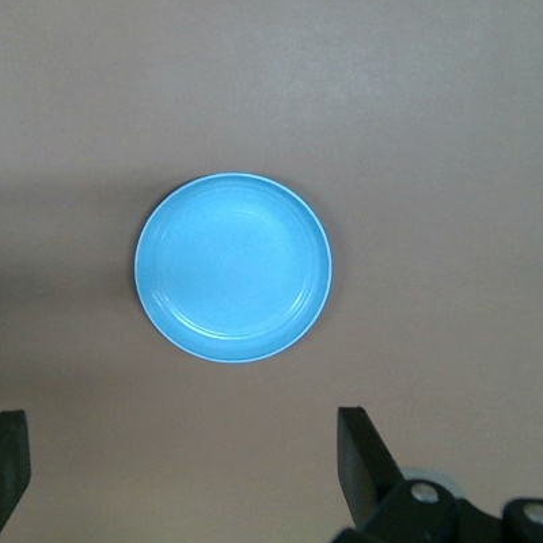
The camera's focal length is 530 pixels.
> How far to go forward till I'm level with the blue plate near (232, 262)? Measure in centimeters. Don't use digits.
thirty-eight centimetres
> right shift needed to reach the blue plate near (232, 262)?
yes
